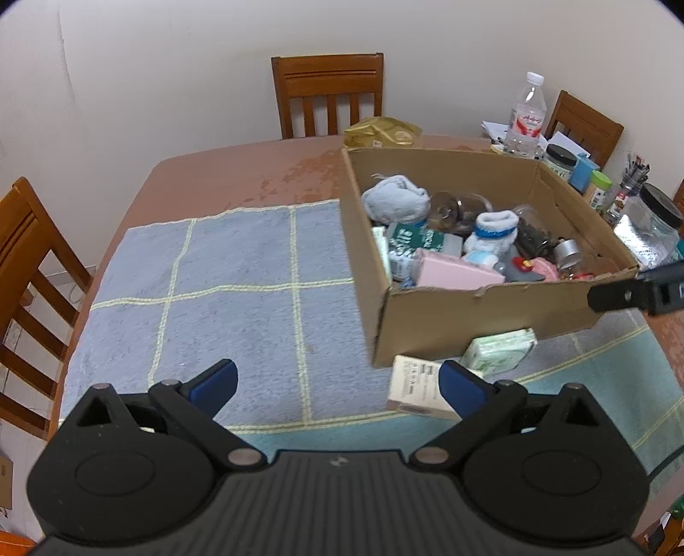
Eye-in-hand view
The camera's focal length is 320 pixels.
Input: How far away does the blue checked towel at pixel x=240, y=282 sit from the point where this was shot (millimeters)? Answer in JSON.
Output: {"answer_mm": 336}
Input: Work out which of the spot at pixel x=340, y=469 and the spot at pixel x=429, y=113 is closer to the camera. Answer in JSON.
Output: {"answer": "spot at pixel x=340, y=469"}
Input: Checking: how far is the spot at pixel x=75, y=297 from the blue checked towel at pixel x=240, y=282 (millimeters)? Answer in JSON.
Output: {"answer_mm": 1565}
